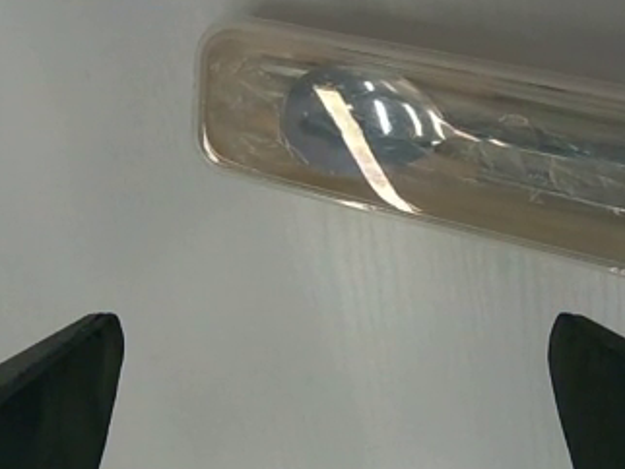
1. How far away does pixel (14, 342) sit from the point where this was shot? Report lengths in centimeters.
Somewhere near 35.7 centimeters.
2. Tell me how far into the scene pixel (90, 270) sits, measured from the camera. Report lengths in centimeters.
About 32.1 centimeters.
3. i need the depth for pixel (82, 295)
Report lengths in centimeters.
That's 32.8 centimeters.
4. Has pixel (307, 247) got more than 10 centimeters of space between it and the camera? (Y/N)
Y
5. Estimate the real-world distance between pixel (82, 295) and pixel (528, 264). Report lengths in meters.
0.189 meters or so.
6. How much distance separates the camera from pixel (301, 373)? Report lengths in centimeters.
It's about 29.6 centimeters away.
